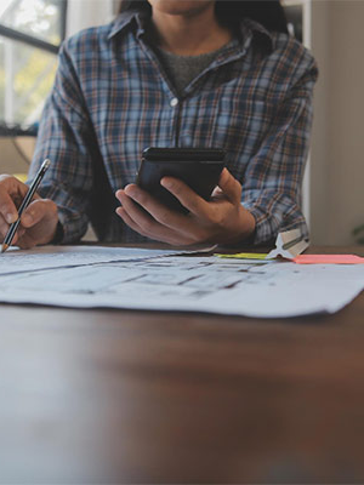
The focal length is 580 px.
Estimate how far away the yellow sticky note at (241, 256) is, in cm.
65.6
